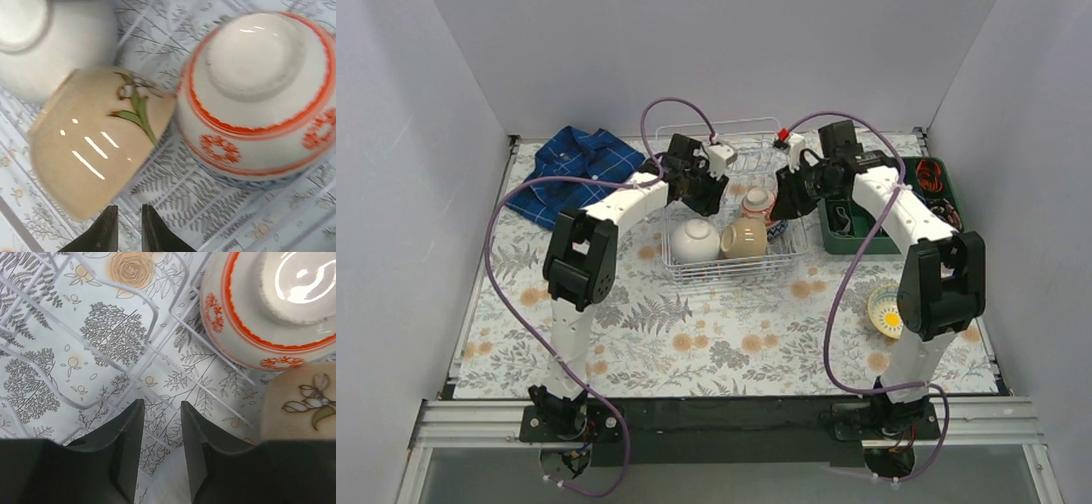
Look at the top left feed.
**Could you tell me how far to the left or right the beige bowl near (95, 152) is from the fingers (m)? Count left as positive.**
+0.020

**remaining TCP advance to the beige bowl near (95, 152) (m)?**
0.044

